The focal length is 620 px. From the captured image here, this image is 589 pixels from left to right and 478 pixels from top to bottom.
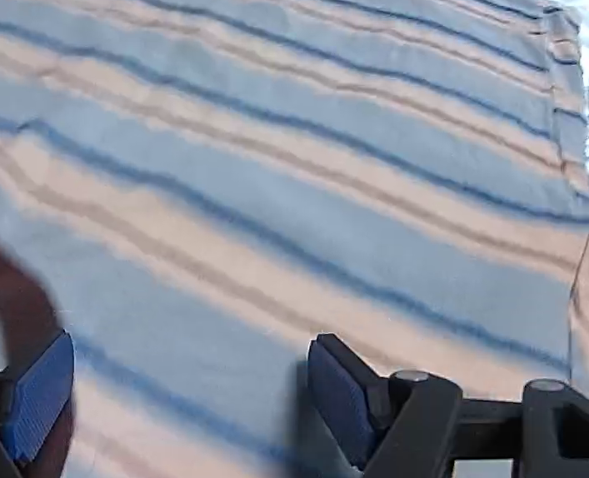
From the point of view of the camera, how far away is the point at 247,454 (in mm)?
153

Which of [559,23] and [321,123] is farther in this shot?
[559,23]

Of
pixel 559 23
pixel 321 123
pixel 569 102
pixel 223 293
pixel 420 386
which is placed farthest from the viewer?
pixel 559 23

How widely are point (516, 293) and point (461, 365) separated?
3.9cm

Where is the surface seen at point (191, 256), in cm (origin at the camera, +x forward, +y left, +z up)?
(19.3, 3.2, -0.6)

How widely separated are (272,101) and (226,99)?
20 mm

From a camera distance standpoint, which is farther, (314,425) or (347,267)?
(347,267)

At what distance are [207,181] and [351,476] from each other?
0.377ft

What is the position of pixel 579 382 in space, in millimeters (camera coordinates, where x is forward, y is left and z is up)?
(179, -92, -46)

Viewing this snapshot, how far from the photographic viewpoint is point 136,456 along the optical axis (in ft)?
0.481

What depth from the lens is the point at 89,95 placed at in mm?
245

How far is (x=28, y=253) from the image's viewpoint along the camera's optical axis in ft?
0.595

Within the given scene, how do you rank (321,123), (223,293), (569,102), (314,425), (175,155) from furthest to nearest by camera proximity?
(569,102), (321,123), (175,155), (223,293), (314,425)

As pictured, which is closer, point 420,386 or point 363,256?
point 420,386

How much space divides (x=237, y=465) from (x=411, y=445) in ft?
0.265

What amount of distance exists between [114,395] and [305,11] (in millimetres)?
245

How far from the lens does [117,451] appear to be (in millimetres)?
146

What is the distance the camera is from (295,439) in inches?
6.23

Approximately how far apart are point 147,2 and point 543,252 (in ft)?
0.771

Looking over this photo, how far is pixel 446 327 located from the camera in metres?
0.189

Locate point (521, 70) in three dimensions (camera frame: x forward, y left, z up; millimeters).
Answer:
(317, -128, 89)

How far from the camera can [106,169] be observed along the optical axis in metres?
0.213

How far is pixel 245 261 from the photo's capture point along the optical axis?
196 millimetres
